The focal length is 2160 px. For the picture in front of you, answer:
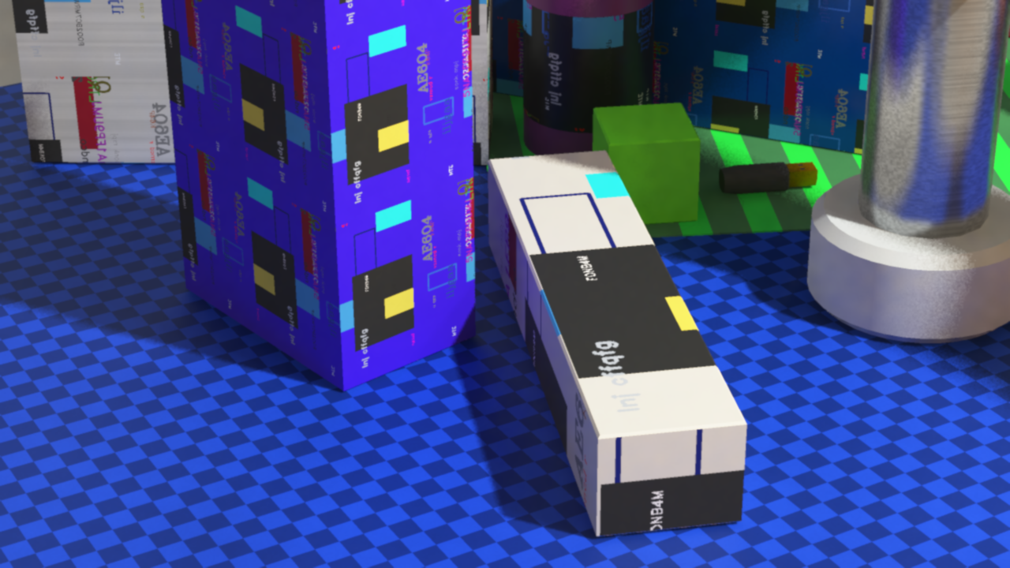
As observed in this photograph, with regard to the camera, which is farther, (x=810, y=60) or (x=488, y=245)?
(x=810, y=60)

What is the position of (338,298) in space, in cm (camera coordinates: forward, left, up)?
(71.4, 5.5, -0.5)

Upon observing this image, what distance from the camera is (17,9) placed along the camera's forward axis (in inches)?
33.89

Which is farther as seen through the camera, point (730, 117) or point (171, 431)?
point (730, 117)

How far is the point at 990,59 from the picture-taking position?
727mm

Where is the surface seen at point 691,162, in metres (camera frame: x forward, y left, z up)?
(0.829, -0.072, 0.047)

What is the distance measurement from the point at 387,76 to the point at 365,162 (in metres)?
0.029

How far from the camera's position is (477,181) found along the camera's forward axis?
87.7 cm

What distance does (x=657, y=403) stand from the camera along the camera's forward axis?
0.653 meters

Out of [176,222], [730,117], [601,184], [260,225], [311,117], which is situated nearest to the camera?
[311,117]

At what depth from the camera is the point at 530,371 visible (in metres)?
0.743

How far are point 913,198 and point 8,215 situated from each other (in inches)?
13.92

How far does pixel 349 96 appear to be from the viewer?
685mm

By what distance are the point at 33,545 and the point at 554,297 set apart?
18.5 cm

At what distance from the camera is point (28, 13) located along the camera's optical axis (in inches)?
33.92

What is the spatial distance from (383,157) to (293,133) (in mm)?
30

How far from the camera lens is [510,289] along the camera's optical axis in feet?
2.559

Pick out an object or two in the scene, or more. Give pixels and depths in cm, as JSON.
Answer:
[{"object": "box", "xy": [615, 348], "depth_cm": 68.2}, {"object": "plug", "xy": [766, 177], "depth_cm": 85.8}]
